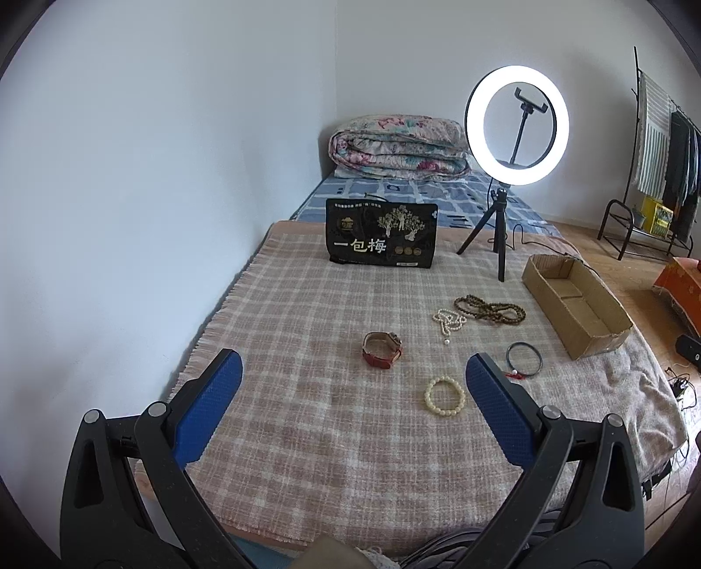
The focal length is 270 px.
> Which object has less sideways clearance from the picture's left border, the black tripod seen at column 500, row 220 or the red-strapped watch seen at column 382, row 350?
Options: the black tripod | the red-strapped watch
the red-strapped watch
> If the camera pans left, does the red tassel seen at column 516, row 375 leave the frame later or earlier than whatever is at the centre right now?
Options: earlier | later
earlier
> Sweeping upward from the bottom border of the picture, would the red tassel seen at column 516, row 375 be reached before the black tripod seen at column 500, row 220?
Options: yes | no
yes
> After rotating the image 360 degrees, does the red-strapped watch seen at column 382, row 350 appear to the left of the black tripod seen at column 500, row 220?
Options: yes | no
yes
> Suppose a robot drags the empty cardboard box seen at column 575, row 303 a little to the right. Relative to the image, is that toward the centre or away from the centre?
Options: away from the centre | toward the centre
away from the centre
